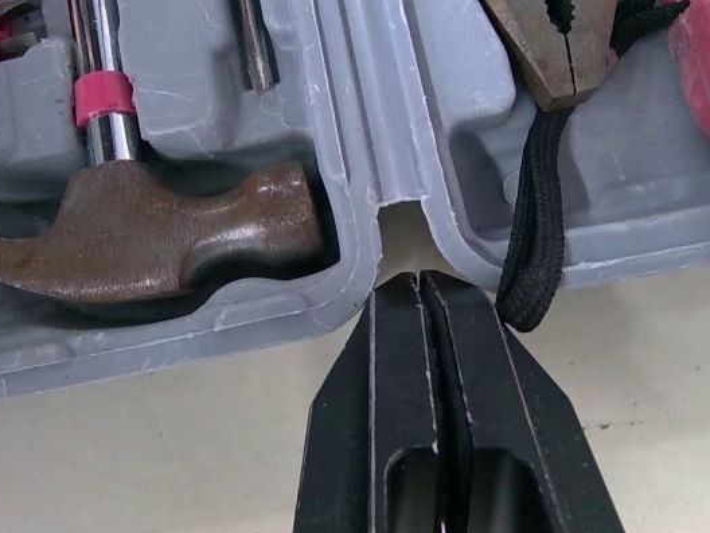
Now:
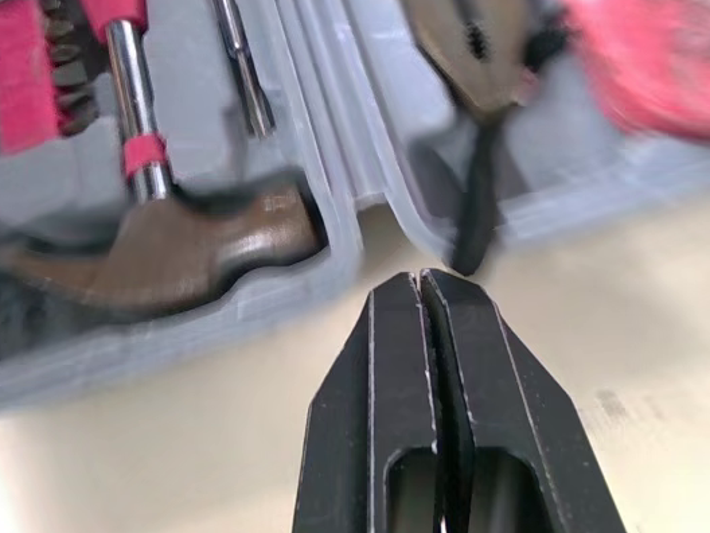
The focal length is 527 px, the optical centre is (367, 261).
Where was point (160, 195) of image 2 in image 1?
[122, 156]
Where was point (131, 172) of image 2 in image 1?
[84, 121]
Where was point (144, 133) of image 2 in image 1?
[104, 69]
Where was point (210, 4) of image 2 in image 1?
out of view
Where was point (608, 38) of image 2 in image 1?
out of view
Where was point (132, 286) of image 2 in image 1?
[79, 276]
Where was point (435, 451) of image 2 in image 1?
on the gripper
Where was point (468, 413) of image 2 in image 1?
on the gripper
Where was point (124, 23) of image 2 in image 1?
out of view
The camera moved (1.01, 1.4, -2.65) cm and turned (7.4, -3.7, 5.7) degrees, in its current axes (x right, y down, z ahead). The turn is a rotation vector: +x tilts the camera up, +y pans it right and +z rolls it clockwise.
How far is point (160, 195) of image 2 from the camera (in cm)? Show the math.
Match in image 1: (122, 156)
Lens distortion: small
Corrected for the turn = (122, 156) rotated by (-7.4, 3.7, -5.7) degrees = (160, 249)
Shift in y = 249 - 195 = 54 px
Pixels from centre = 249 - 261 = -12 px
Depth = (focal length × move down - pixels from centre × move ahead) / shift = (527 × 1.4 - (-12) × (-2.65)) / 54 = (737.8 - 31.8) / 54 = 706 / 54 = 13.1 cm
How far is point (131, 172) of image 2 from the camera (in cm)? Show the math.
Match in image 1: (84, 121)
Lens distortion: small
Corrected for the turn = (84, 121) rotated by (-7.4, 3.7, -5.7) degrees = (123, 220)
Shift in y = 220 - 172 = 48 px
Pixels from centre = 220 - 261 = -41 px
Depth = (focal length × move down - pixels from centre × move ahead) / shift = (527 × 1.4 - (-41) × (-2.65)) / 48 = (737.8 - 108.65) / 48 = 629.15 / 48 = 13.1 cm
